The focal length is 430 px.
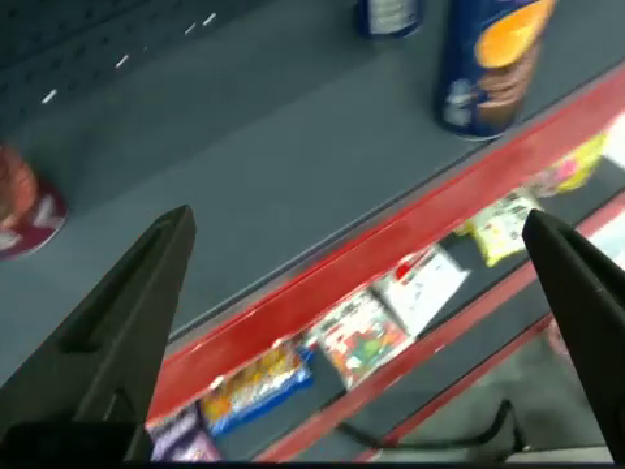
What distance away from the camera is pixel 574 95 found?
32.4cm

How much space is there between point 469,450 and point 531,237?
1069 millimetres

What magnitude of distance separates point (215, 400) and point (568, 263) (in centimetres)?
62.6

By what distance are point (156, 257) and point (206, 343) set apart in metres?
0.194

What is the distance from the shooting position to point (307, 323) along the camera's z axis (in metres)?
0.306

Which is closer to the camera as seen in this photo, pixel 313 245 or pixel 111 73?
pixel 313 245

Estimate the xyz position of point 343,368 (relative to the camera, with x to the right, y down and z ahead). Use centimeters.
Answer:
(4.8, 20.9, 65.4)

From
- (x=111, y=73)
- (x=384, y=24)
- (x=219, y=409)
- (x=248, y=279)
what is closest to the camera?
(x=248, y=279)

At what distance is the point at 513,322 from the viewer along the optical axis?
3.418ft

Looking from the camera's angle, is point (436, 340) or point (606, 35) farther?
point (436, 340)

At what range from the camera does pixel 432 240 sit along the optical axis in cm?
32.3

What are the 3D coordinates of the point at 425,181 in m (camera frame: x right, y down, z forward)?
(0.083, -0.038, 0.310)

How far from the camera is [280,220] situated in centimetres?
31.6

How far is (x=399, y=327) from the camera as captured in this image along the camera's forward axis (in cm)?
67.3

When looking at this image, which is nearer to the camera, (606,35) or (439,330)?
(606,35)

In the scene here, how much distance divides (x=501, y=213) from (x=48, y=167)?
2.158 ft

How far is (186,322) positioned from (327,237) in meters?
0.111

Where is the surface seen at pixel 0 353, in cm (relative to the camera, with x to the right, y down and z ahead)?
(-21.7, 8.3, 30.3)

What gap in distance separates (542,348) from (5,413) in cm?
122.5

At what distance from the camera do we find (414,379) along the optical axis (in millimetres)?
1021

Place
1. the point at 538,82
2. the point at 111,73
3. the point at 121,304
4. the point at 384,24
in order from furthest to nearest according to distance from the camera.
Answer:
the point at 111,73, the point at 384,24, the point at 538,82, the point at 121,304

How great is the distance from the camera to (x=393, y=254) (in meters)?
0.314

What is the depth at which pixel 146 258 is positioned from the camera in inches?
4.00
